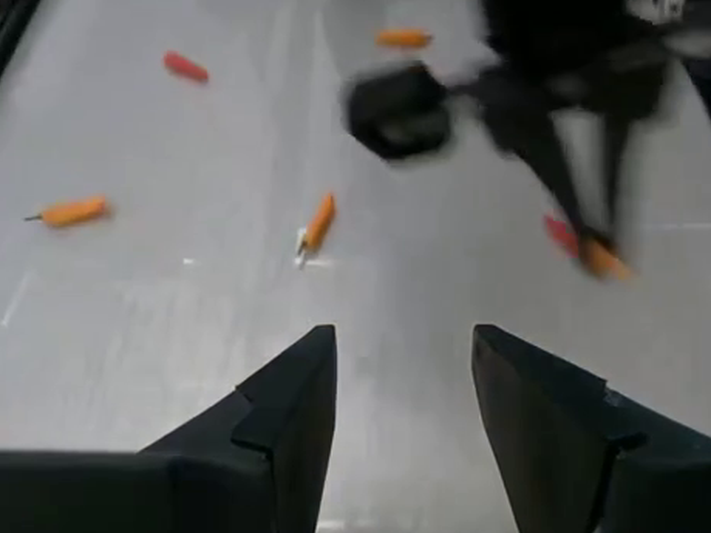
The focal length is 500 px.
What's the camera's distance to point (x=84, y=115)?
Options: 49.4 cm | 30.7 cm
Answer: 49.4 cm
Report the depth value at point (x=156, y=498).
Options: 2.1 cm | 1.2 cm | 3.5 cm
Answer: 3.5 cm
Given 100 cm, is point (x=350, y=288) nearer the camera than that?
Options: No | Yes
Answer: Yes
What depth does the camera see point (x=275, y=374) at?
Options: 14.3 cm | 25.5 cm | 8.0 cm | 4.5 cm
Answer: 8.0 cm
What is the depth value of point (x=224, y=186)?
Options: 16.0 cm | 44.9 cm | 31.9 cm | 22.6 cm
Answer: 44.9 cm
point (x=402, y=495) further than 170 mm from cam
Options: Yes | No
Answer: Yes
